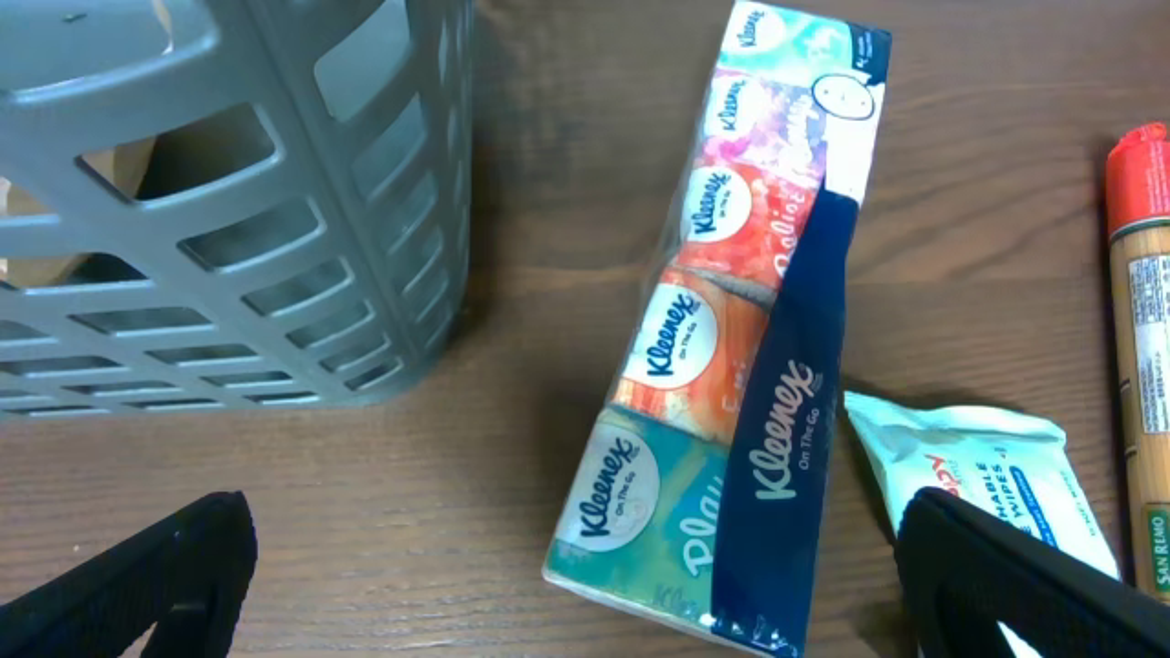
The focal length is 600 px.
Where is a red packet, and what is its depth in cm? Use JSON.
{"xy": [697, 340], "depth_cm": 18.9}
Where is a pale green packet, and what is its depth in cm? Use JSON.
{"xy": [631, 551], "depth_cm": 16.4}
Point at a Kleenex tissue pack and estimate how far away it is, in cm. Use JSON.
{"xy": [688, 529], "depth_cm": 16.6}
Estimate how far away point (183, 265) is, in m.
0.10
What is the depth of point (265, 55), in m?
0.08
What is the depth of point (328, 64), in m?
0.09
